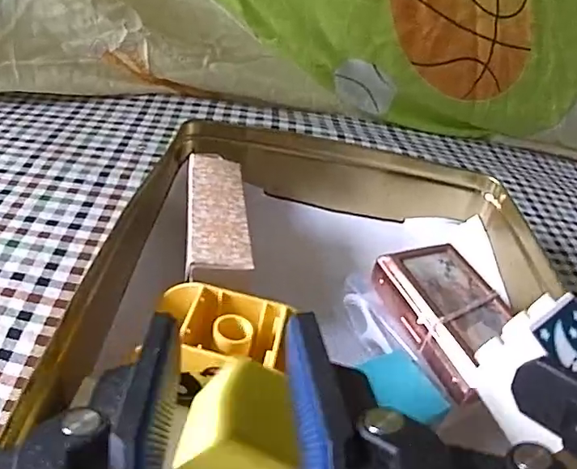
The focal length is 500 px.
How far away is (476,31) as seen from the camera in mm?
384

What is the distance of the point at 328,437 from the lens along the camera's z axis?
7.9 cm

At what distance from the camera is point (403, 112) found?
44.9 cm

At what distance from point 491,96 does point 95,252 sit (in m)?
0.370

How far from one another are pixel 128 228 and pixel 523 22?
15.15 inches

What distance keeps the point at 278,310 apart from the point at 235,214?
58 millimetres

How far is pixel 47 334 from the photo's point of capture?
194mm

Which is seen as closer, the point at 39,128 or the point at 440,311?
the point at 440,311

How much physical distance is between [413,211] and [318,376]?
22.7 centimetres

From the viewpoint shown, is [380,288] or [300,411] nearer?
[300,411]

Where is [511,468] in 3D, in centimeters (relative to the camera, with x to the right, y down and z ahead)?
(3.8, 3.9, 6.9)

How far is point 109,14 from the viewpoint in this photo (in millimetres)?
359

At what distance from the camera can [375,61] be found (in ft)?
1.315

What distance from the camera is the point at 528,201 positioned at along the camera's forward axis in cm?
39.3

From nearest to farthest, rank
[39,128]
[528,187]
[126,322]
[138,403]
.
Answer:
[138,403] < [126,322] < [39,128] < [528,187]

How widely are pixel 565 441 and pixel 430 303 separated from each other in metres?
0.084

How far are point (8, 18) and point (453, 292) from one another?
388 mm

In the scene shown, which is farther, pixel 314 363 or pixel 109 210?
pixel 109 210

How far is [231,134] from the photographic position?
28.7 centimetres

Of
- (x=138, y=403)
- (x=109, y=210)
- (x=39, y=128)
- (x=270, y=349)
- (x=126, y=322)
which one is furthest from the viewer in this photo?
(x=39, y=128)

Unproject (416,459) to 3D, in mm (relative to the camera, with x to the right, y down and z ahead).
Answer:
(21, 37, 73)

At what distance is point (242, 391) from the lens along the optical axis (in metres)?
0.123

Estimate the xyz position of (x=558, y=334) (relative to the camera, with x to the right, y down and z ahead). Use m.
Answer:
(0.081, 0.030, 0.129)
